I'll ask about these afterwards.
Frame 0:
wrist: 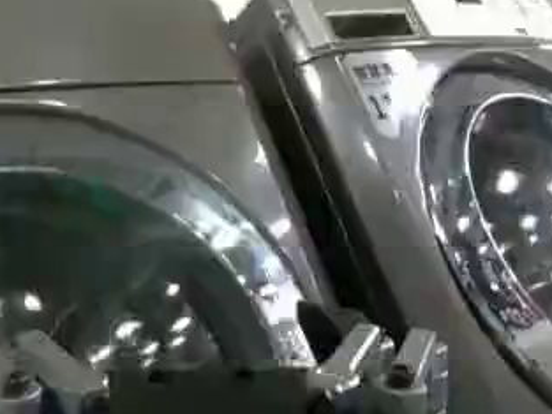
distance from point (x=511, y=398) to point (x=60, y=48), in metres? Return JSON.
{"value_m": 0.611}
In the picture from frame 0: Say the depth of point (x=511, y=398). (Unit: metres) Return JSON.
{"value_m": 0.693}
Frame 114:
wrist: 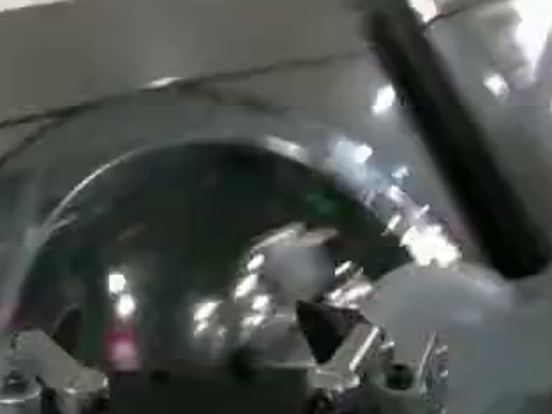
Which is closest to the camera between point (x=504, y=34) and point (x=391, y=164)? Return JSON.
{"value": "point (x=391, y=164)"}
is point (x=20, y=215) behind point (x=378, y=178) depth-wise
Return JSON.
{"value": false}
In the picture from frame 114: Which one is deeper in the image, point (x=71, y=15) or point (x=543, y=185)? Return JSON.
{"value": "point (x=543, y=185)"}
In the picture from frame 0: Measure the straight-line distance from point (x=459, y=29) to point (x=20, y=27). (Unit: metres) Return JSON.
{"value_m": 0.677}
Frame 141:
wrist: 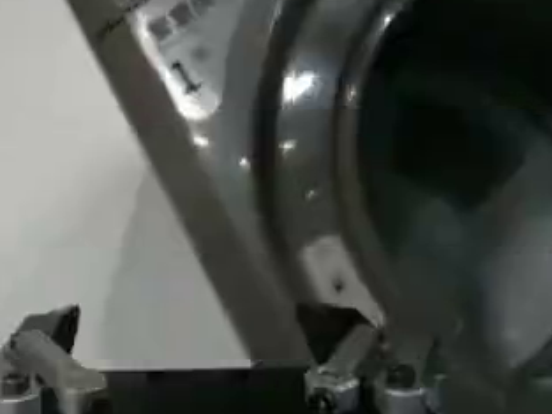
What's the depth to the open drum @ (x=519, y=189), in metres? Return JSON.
{"value_m": 0.581}
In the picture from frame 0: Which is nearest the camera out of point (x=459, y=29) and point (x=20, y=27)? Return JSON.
{"value": "point (x=20, y=27)"}
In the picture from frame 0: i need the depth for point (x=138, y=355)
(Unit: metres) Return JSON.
{"value_m": 0.504}
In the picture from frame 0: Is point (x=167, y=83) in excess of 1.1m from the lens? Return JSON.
{"value": false}
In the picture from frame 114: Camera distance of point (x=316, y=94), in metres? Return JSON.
{"value_m": 0.683}
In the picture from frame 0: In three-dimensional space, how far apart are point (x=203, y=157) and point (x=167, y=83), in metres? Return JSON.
{"value_m": 0.095}
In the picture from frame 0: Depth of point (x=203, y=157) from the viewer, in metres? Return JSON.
{"value_m": 0.608}
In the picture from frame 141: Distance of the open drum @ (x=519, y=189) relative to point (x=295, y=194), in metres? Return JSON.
{"value_m": 0.232}
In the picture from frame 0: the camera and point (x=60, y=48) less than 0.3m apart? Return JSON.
{"value": false}
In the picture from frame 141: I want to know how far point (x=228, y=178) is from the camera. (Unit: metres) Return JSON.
{"value_m": 0.470}
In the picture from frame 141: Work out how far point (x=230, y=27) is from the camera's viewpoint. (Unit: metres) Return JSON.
{"value_m": 0.486}
